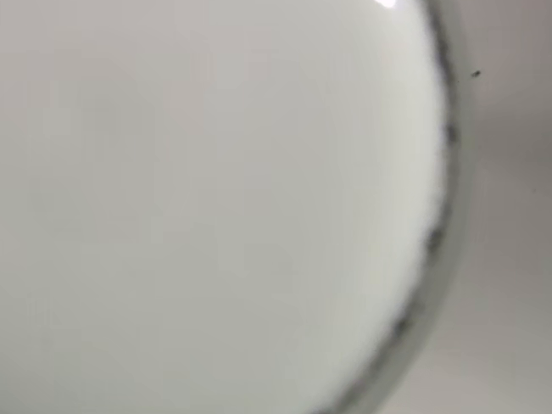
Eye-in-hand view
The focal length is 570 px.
Estimate the camera's range to the spot at pixel [549, 398]. Use a full sentence.
In this image, the depth of the spot at pixel [549, 398] is roughly 10.8 in.
Straight-line distance, the spot at pixel [519, 237] to the spot at pixel [524, 198]? Reply in plain English.
Straight-line distance, the spot at pixel [519, 237] to the spot at pixel [524, 198]: 0.7 in.
How far off is the spot at pixel [516, 373] from the spot at pixel [549, 398]? Use a full sentence.
The vector from the spot at pixel [549, 398] to the spot at pixel [516, 373] has a length of 0.5 in.
